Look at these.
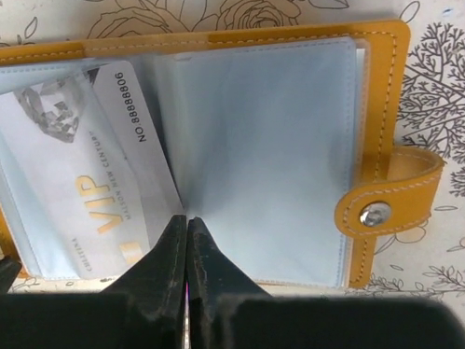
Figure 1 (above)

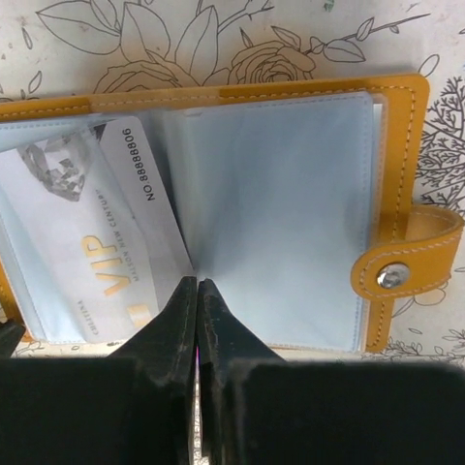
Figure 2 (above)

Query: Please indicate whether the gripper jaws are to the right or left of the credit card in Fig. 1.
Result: Right
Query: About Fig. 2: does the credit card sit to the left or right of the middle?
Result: Left
